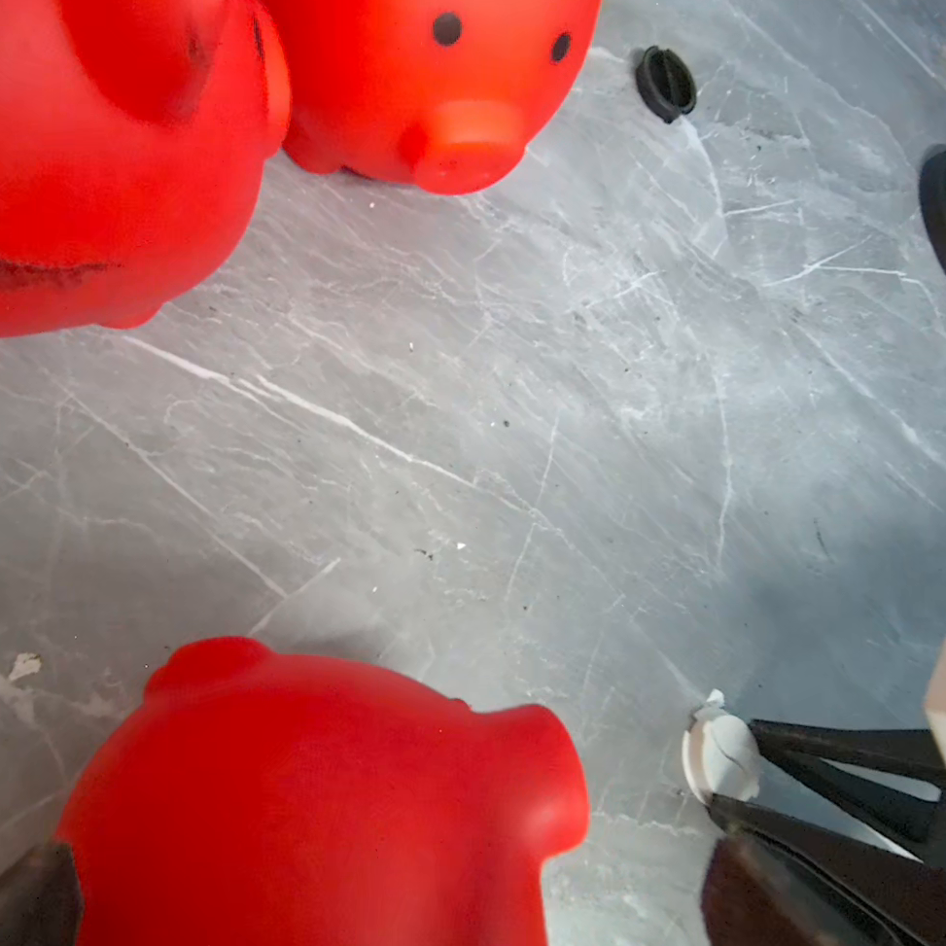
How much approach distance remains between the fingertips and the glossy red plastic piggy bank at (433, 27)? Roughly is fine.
5 inches

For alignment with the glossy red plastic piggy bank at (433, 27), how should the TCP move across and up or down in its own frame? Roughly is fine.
0 inches right, then 5 inches up

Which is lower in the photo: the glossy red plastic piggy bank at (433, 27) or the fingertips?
the fingertips

